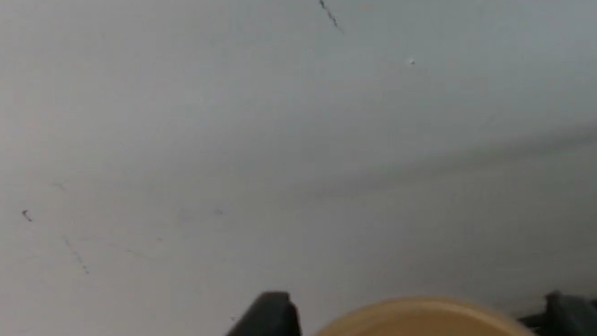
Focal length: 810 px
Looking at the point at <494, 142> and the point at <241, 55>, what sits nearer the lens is the point at <241, 55>.
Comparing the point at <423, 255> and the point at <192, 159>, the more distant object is the point at <423, 255>.
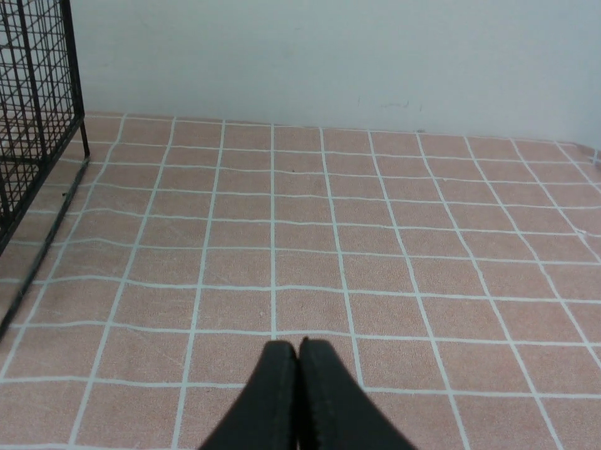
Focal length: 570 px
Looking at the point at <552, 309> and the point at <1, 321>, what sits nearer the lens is the point at <1, 321>.
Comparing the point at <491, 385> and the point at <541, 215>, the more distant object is the point at <541, 215>.
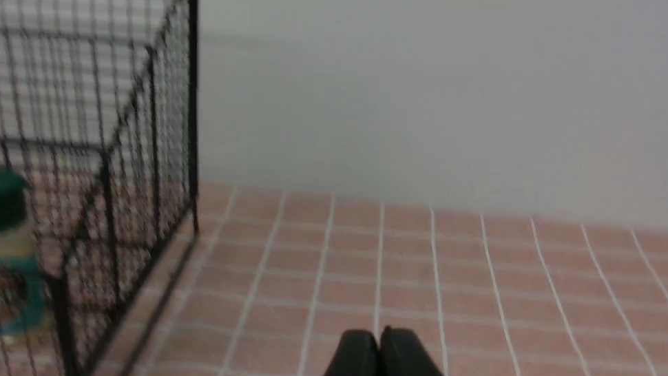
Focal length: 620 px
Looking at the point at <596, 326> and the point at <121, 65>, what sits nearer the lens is the point at <596, 326>.
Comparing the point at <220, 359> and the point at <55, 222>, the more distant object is the point at <55, 222>.
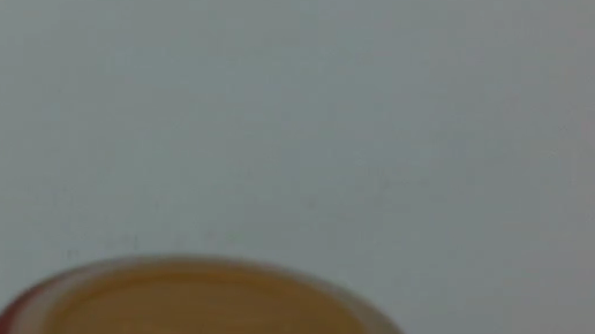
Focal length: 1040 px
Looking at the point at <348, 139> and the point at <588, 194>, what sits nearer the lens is the point at <348, 139>.
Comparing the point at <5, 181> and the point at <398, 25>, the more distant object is the point at <398, 25>.
